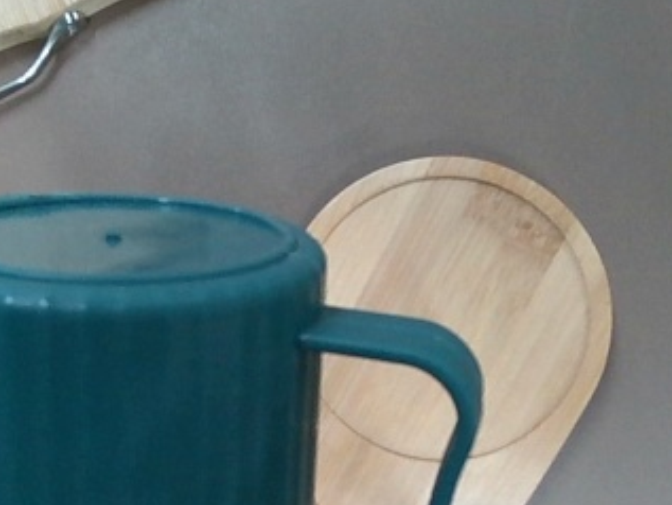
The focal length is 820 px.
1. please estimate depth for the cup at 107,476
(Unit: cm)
12.2 cm.
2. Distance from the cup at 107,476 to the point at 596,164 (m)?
0.299 m.
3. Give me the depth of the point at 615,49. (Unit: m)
0.377 m.
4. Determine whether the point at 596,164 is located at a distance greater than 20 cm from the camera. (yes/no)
Yes.
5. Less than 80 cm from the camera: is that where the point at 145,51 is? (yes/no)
Yes.
